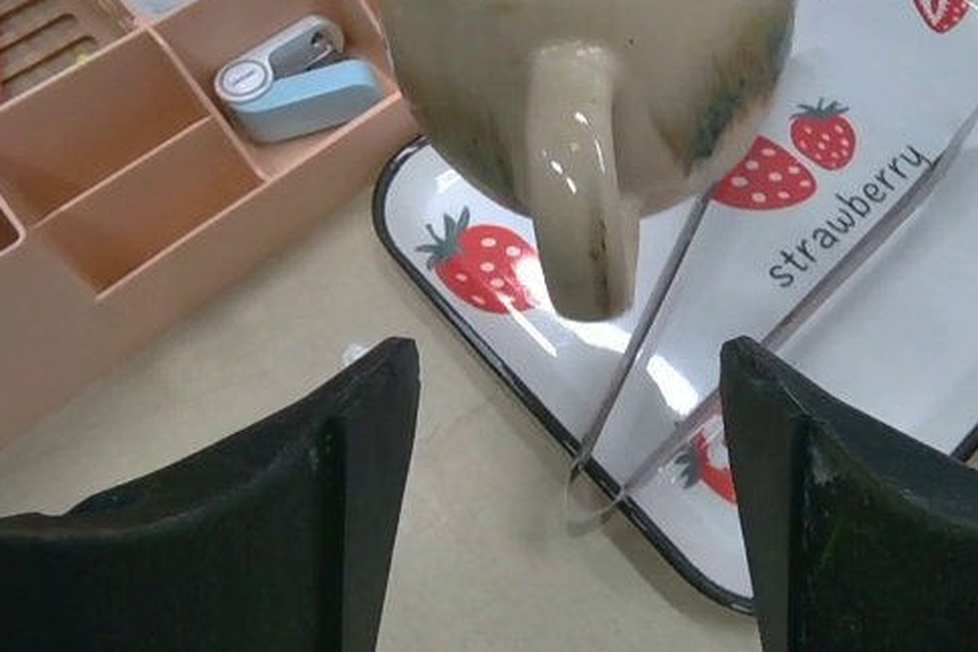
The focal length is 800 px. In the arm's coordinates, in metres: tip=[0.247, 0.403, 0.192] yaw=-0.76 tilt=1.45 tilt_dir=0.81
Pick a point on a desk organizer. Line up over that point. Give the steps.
Desk organizer: pixel (105, 198)
Where the gripper would land: (581, 560)
Offset right in the image ≈ -0.190 m
Offset up in the image ≈ 0.127 m
Image right, in the arm's axes = (cos(yaw), sin(yaw)) = (cos(-0.76), sin(-0.76)) = (0.725, -0.689)
Image up, in the arm's axes = (-sin(yaw), cos(yaw)) = (0.689, 0.725)
Move = offset right × image right + offset up × image up = -0.190 × (0.725, -0.689) + 0.127 × (0.689, 0.725) = (-0.050, 0.223) m
Target = tip + move = (0.247, 0.403) + (-0.050, 0.223) = (0.197, 0.626) m
Length of the move = √((-0.050)² + 0.223²) = 0.229 m
Lined up already (within 0.02 m)? 0.229 ≥ 0.02, so no
